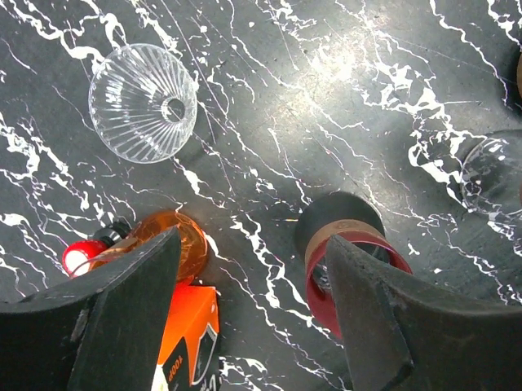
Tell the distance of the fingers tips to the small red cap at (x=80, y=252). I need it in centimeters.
Roughly 22.6 cm
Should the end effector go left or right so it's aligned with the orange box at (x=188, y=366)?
Left
